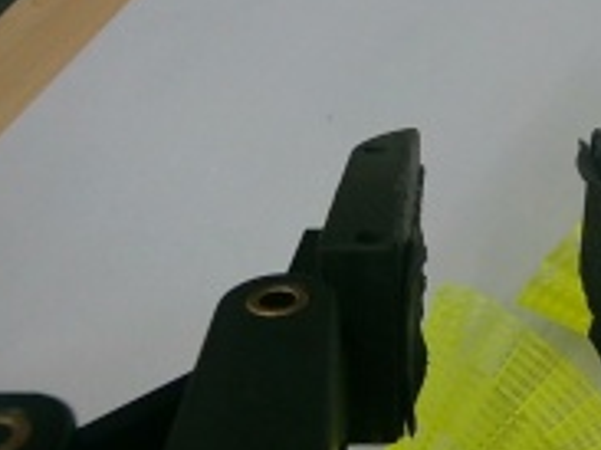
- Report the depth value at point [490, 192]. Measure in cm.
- Roughly 22 cm
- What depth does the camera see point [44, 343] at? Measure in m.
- Roughly 0.28 m
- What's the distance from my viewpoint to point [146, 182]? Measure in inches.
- Roughly 11 in
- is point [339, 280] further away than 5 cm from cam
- Yep
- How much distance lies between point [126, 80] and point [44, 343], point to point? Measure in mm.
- Roughly 110 mm
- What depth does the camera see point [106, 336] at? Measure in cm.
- Roughly 27 cm
